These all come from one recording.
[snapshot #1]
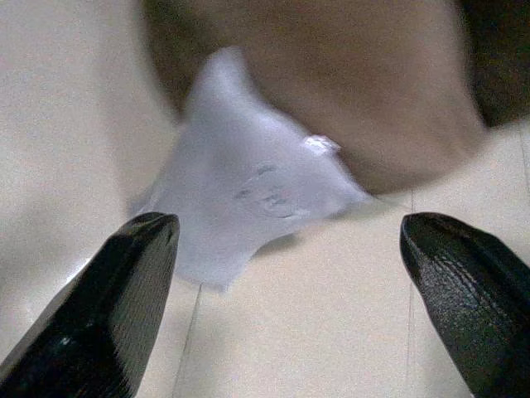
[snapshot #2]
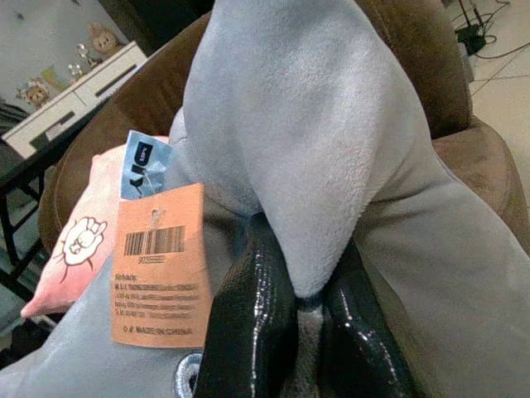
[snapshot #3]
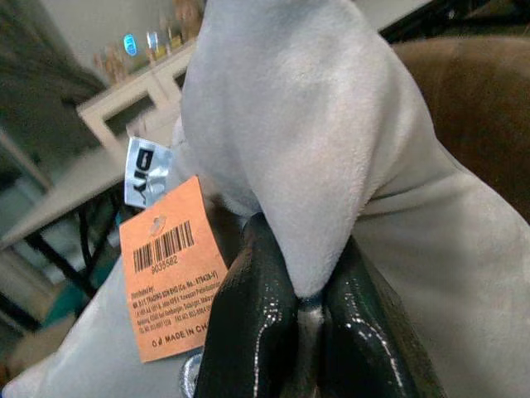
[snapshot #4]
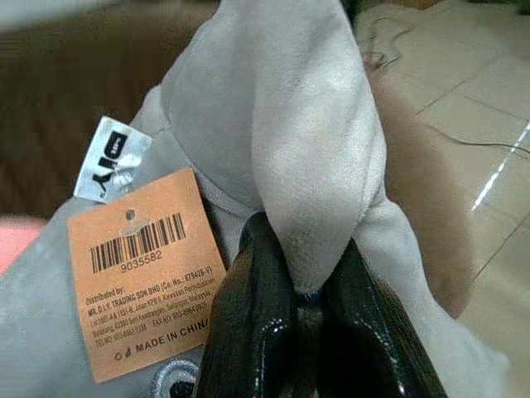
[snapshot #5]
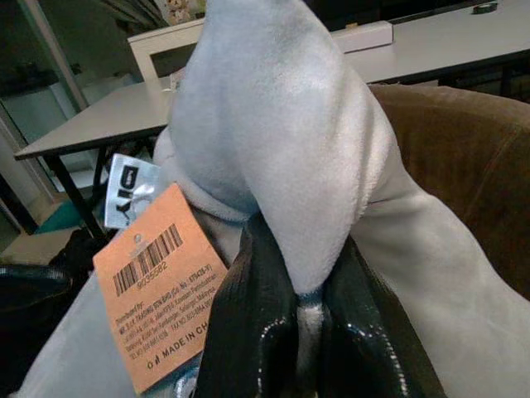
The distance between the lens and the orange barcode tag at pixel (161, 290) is 11 cm.
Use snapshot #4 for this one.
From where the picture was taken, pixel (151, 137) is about 13 cm away.
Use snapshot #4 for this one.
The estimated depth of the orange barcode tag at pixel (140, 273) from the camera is 11 cm.
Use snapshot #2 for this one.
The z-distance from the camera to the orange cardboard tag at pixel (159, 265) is 10 cm.
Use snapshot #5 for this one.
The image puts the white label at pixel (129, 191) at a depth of 13 cm.
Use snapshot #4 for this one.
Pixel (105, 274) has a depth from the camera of 11 cm.
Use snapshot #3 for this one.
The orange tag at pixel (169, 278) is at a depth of 11 cm.
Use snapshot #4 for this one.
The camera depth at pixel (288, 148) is 7 cm.
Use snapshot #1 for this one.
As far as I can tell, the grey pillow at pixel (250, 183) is 47 cm from the camera.
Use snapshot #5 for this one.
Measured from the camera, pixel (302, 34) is 8 cm away.
